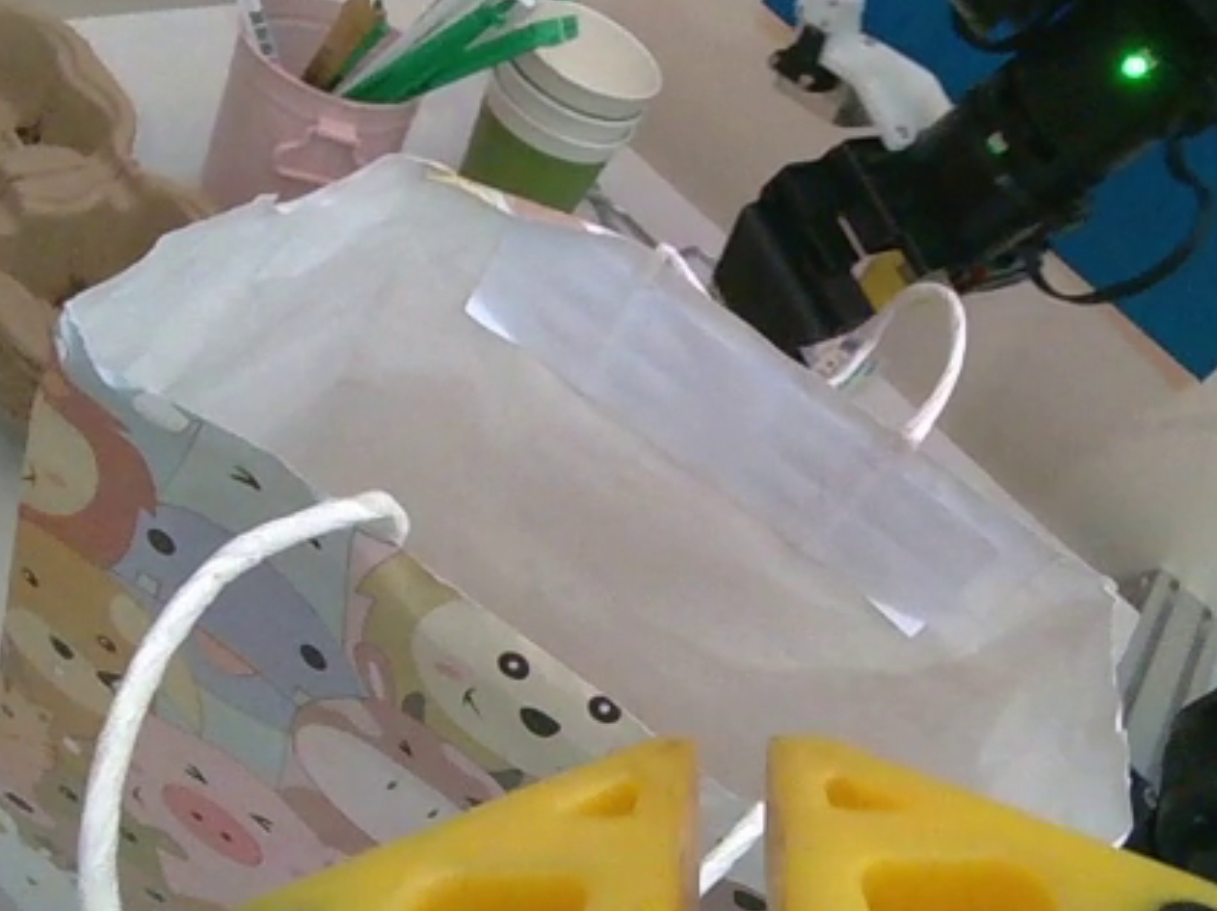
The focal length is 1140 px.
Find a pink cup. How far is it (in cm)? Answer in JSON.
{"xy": [290, 140], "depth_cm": 53.7}
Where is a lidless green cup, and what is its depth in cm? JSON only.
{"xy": [559, 114], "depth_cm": 60.3}
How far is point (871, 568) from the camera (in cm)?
30.4
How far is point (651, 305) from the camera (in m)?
0.29
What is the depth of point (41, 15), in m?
0.50
